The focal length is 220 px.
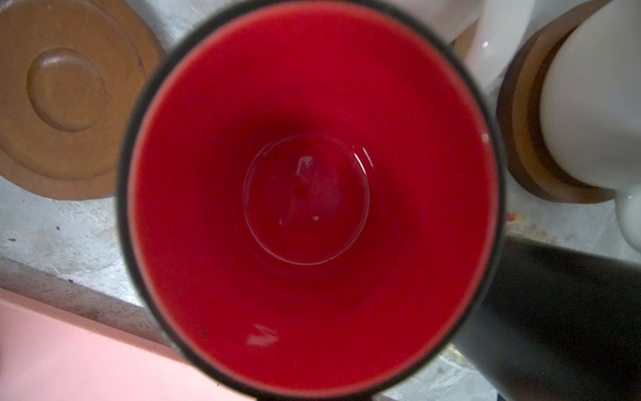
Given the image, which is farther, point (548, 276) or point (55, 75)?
point (55, 75)

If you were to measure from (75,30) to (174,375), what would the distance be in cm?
19.5

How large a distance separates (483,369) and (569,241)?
112mm

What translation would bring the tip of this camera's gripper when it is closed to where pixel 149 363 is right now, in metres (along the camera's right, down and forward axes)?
(-0.104, 0.040, 0.053)

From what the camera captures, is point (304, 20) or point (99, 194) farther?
point (99, 194)

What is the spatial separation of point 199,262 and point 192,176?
25 mm

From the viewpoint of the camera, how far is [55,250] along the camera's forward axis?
13.9 centimetres

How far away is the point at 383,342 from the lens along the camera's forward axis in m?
0.064

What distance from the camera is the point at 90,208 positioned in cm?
13.7

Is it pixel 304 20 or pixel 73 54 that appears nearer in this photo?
pixel 304 20

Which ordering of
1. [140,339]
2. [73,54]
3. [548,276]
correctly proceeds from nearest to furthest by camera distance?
[548,276]
[73,54]
[140,339]

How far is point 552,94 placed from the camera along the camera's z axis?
0.397ft

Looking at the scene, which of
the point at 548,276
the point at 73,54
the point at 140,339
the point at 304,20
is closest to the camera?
the point at 304,20

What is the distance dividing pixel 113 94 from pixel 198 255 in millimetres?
114

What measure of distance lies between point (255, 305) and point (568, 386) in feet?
0.373

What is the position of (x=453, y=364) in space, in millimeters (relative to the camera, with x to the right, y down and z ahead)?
(104, 100, 161)

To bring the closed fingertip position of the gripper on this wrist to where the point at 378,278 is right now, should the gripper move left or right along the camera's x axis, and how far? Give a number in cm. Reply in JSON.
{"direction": "right", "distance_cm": 2.8}

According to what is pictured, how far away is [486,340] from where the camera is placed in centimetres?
11.3

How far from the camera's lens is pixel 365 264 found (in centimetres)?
10.3

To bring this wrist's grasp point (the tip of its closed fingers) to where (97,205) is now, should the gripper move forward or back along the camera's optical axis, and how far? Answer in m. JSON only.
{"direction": "forward", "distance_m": 0.043}

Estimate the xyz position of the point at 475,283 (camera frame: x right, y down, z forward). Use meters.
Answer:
(0.041, 0.016, 0.055)

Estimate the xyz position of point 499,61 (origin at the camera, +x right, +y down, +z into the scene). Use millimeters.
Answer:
(63, -48, 75)

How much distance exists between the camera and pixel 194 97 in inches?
2.13

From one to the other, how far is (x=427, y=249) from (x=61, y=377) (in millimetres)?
231

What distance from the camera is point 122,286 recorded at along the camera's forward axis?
0.144m

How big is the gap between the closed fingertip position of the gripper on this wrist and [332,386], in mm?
39

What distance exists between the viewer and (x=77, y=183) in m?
0.127
